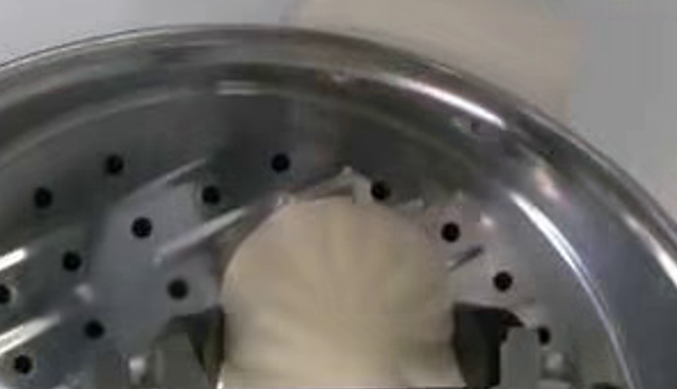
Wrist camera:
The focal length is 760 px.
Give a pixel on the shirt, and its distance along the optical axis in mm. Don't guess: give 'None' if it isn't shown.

None

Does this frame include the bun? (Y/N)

Y

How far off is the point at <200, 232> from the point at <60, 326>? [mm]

Best guess: 54 mm.

